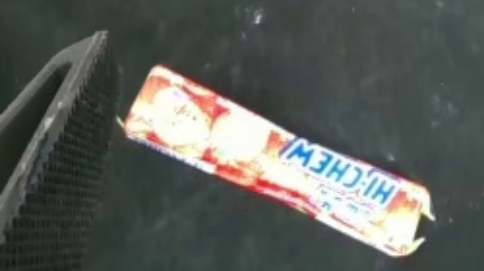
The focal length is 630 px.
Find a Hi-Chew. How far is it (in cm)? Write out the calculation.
Pixel: (270, 155)
Endpoints: (136, 97), (419, 228)
Apparent span = sqrt((419 - 136)**2 + (228 - 97)**2) = 312 px
Actual span ~ 12.6 cm
Depth = focal length * actual span / apparent span = 630 * 12.6 / 312 = 25.4 cm
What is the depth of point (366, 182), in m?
0.253
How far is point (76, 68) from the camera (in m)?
0.099
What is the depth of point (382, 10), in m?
0.304
